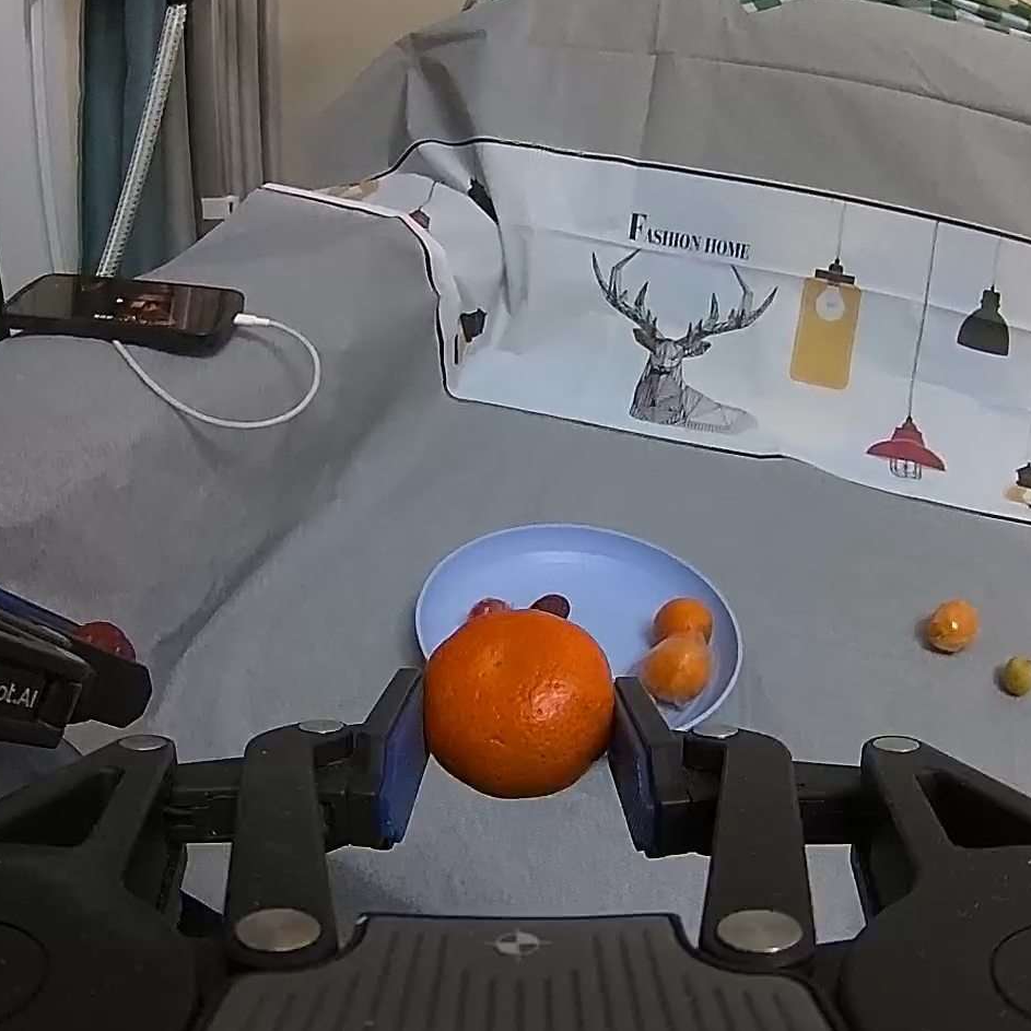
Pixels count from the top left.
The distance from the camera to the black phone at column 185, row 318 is 49cm.
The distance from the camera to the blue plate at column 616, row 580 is 56cm.
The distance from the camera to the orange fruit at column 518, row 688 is 13cm.
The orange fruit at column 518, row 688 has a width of 3cm.
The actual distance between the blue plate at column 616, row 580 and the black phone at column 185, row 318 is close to 34cm.
